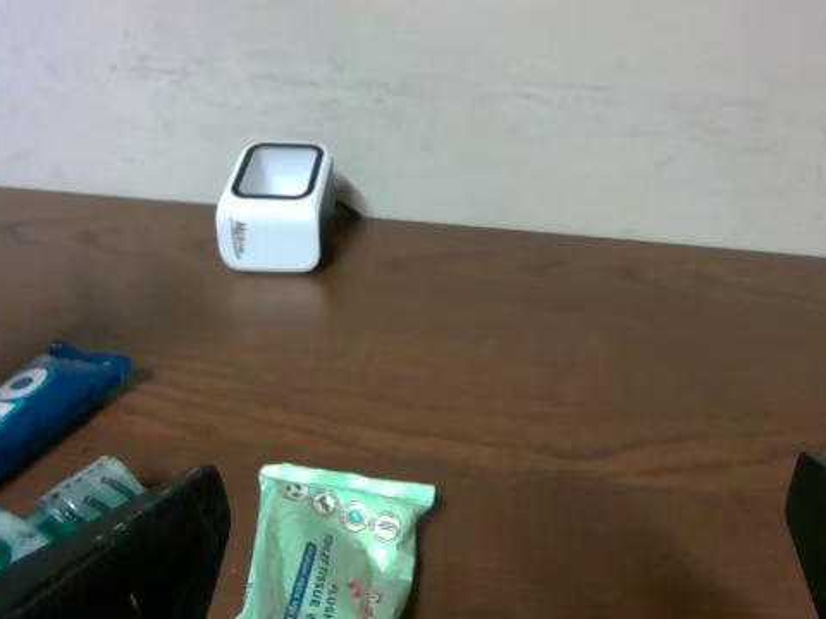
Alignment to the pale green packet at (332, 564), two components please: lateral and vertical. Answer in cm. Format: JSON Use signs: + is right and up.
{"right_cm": -6.6, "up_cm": -11.5}

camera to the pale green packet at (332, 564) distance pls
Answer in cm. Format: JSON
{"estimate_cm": 22.2}

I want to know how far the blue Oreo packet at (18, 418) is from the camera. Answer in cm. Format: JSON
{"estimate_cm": 29.0}

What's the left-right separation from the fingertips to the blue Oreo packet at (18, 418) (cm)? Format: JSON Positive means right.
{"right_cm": -25.3}

